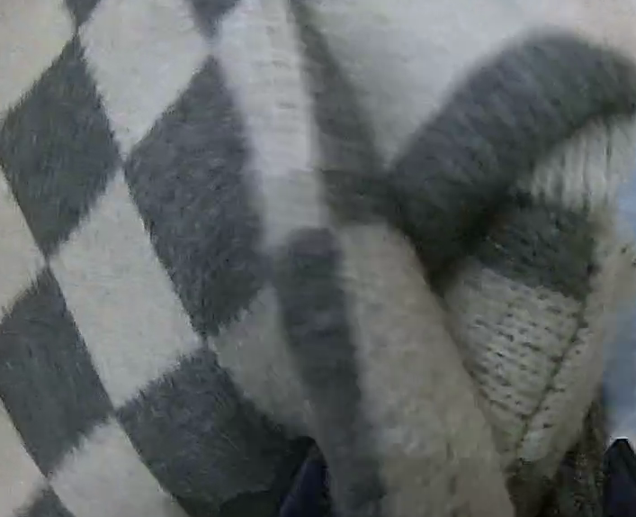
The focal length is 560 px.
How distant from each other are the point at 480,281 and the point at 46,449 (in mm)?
124

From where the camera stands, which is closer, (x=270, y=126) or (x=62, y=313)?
(x=270, y=126)

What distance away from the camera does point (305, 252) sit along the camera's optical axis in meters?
0.095

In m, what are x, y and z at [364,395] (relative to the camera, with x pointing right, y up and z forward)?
(0.007, -0.022, 0.087)

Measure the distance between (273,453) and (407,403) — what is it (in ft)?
0.130

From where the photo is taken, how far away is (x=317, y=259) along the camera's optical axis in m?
0.094

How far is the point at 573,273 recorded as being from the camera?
93 mm

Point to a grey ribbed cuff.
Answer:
[522, 110]

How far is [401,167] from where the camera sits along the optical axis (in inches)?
3.89

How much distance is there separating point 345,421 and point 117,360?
0.065 metres

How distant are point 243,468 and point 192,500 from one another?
0.017 meters

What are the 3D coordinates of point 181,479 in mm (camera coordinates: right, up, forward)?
(-34, -49, 120)

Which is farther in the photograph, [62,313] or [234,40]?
[62,313]

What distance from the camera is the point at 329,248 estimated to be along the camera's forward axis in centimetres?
9.3

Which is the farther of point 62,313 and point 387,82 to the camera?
point 62,313

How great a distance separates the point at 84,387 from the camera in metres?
0.133

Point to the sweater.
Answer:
[99, 128]

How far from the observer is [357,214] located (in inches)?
3.73

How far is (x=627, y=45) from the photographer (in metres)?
0.110
